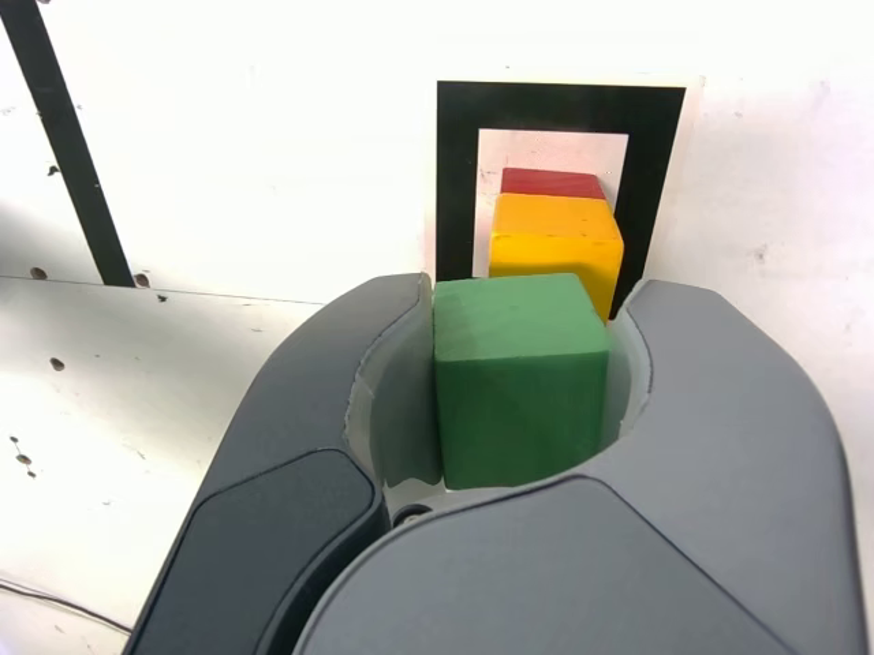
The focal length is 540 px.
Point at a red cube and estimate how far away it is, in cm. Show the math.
Position in the image: (552, 180)
Opposite edges: (502, 180), (603, 187)
Size in the image = √((603 − 502)² + (187 − 180)²) = 101 px
True size ≈ 4.0 cm
Depth = focal length × true size ÷ size in the image = 540 × 4.0 ÷ 101 = 21.4 cm
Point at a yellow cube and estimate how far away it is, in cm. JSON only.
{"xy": [555, 254], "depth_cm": 16.3}
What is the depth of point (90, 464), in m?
0.388
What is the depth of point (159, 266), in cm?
28.6
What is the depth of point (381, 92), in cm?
22.2
